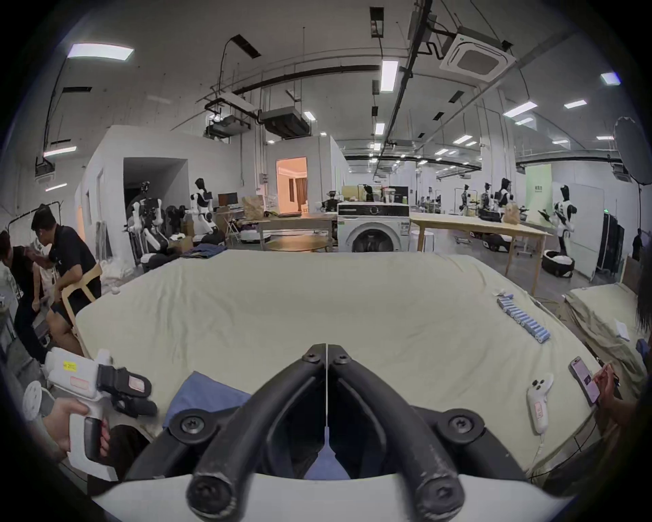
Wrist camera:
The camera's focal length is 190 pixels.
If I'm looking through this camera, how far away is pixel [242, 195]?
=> 5.89 metres
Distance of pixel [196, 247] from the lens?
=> 1.21 metres
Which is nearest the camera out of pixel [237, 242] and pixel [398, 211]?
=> pixel [398, 211]
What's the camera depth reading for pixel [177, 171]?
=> 3.87 metres
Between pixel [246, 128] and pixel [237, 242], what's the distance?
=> 3.82 metres
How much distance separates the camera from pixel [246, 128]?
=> 4.85 metres
